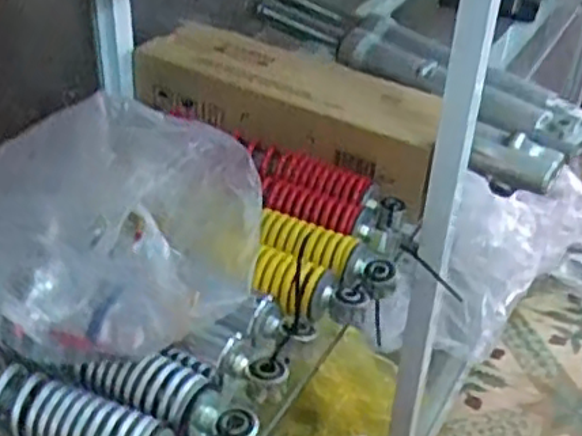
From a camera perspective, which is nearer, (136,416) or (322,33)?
(136,416)

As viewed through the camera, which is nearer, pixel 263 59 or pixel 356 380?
pixel 263 59

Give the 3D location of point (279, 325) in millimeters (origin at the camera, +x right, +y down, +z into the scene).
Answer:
(-8, 76, 556)

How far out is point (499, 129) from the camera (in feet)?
2.509

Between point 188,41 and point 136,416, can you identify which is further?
point 188,41

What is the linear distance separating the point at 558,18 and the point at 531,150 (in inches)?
20.59

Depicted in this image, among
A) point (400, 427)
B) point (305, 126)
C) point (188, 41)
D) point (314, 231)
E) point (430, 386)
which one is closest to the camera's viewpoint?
point (314, 231)

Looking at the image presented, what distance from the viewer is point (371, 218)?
0.682 m

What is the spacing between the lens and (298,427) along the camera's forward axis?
91.3cm

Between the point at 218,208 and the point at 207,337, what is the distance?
104 millimetres

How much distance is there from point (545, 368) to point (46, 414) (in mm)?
888

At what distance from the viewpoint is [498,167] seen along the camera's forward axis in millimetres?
727

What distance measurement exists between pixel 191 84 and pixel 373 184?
203 millimetres

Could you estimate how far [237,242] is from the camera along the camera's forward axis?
1.920ft

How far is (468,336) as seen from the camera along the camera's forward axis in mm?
1077

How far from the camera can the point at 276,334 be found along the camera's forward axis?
1.825 feet

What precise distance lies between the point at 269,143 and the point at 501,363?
62.7cm

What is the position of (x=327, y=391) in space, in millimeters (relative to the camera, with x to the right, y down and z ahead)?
(43, 206, 924)

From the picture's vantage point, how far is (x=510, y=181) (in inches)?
28.82

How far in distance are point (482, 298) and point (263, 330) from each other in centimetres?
63.7

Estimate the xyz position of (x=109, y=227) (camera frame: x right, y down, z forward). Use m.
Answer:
(-0.129, 0.007, 0.558)

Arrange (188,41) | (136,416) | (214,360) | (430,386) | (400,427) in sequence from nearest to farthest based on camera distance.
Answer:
(136,416) < (214,360) < (188,41) < (400,427) < (430,386)

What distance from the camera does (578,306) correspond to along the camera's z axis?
1.262 metres
